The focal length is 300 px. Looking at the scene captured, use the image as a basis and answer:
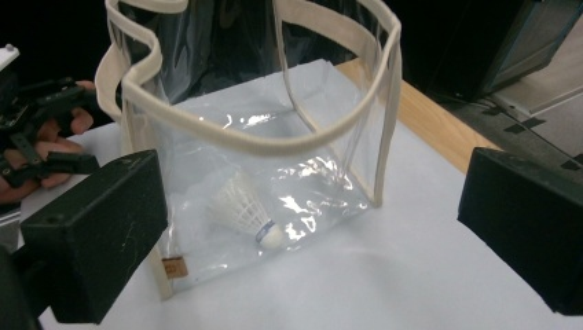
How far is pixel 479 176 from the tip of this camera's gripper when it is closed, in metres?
0.053

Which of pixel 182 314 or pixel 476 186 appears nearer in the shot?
pixel 476 186

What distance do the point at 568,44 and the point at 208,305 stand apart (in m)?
2.571

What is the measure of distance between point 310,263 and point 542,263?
0.248 meters

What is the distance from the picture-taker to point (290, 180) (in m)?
0.372

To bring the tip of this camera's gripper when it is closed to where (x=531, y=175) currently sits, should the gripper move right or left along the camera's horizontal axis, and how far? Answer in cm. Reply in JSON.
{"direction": "right", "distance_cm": 4.9}

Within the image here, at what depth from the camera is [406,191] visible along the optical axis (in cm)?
35.5

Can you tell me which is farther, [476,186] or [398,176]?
[398,176]

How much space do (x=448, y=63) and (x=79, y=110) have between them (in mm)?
1563

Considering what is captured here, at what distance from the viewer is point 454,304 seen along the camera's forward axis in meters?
0.271

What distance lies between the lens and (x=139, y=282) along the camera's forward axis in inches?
11.62

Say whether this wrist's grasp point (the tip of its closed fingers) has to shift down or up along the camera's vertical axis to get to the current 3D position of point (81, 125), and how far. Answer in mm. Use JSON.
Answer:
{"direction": "up", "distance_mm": 54}

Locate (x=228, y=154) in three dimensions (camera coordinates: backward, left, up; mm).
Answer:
(-407, 84, 14)

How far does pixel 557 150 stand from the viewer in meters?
1.302

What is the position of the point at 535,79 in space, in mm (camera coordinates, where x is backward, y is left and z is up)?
(-1646, -1358, 476)

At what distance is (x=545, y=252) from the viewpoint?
0.068m

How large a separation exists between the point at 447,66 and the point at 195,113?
142.2 centimetres

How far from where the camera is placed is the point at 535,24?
1.295 metres

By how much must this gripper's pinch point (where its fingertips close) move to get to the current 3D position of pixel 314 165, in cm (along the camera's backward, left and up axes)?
(-27.4, -2.1, 0.5)

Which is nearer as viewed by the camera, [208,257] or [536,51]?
[208,257]

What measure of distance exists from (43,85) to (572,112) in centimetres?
201.2

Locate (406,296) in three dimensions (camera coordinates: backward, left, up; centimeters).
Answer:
(-27.7, -10.8, -12.3)

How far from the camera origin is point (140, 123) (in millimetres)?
182

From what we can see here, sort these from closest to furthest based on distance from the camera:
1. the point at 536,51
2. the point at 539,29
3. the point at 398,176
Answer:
the point at 398,176 < the point at 539,29 < the point at 536,51

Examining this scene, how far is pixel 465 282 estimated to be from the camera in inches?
11.15

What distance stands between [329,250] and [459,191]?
0.174 meters

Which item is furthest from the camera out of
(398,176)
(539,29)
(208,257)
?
(539,29)
